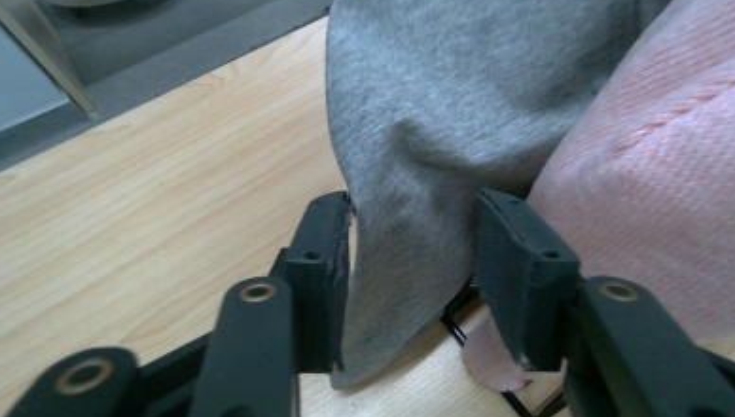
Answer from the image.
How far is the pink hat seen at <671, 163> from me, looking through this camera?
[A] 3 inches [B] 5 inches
A
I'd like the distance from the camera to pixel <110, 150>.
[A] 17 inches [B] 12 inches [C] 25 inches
B
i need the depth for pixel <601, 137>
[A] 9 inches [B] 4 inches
B
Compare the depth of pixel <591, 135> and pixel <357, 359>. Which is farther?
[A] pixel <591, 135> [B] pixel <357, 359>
B
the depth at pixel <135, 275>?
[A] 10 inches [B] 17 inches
A
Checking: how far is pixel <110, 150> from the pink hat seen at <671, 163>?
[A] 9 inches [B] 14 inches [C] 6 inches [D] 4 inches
B
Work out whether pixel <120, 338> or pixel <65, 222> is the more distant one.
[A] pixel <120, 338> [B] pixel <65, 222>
B
